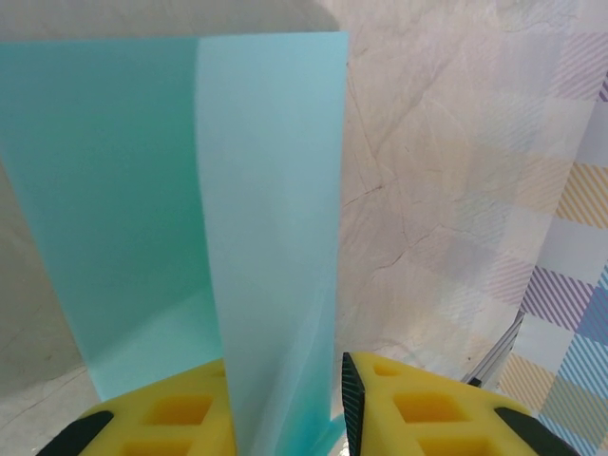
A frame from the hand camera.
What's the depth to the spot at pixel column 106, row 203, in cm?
8.3 cm
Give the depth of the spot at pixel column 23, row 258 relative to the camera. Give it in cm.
7.5 cm
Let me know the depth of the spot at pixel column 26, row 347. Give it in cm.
8.1 cm
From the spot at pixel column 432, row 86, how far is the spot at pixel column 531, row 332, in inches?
25.3 in
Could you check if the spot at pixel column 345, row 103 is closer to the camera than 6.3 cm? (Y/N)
N
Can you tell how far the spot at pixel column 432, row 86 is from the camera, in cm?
16.8 cm
